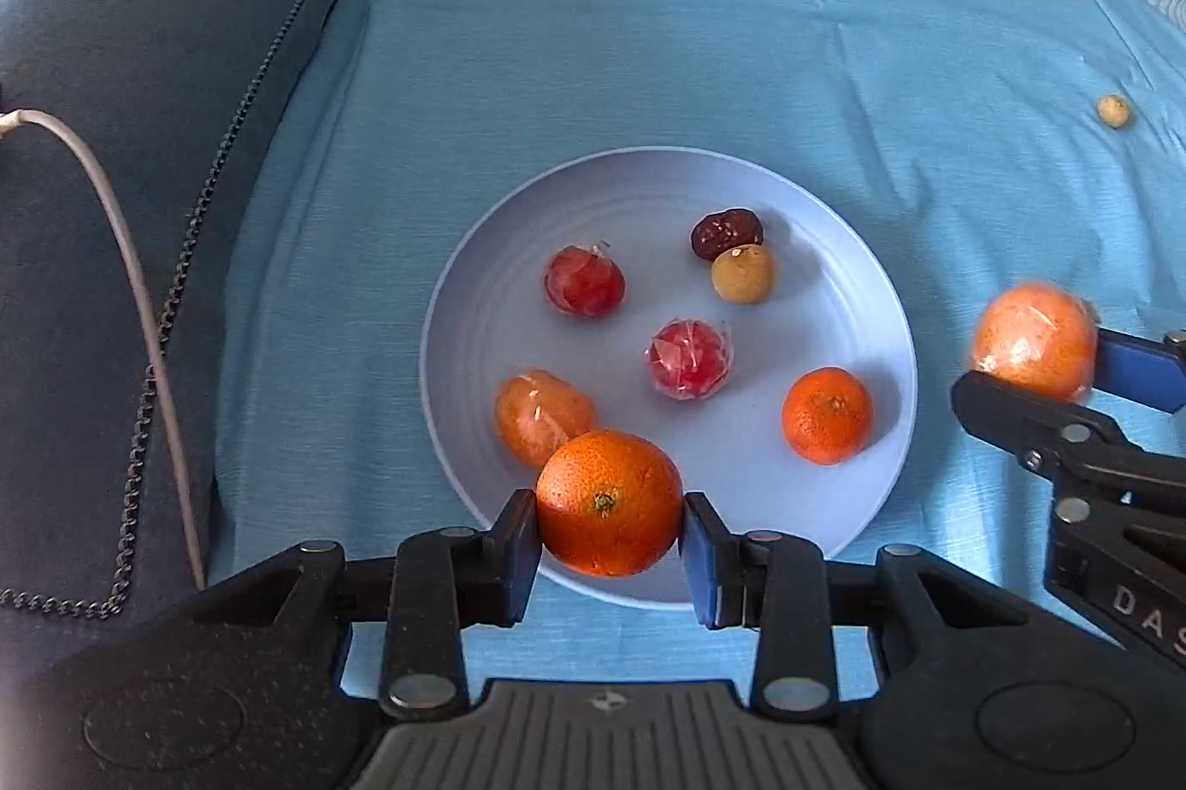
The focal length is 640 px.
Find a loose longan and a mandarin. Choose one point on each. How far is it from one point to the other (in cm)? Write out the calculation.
Loose longan: pixel (1113, 111), depth ≈ 33.0 cm
Mandarin: pixel (827, 415), depth ≈ 22.8 cm
Offset across the image ≈ 34.4 cm
Depth offset = 33.0 - 22.8 = 10.2 cm
Distance = √(offset across the image² + depth offset²) = √(34.4² + 10.2²) = 35.9 cm
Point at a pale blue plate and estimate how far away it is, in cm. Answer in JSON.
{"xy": [462, 329], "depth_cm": 24.9}
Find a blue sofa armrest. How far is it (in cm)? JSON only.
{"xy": [120, 141], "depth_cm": 18.8}
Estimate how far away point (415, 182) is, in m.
0.292
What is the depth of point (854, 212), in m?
0.299
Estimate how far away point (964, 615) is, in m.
0.076
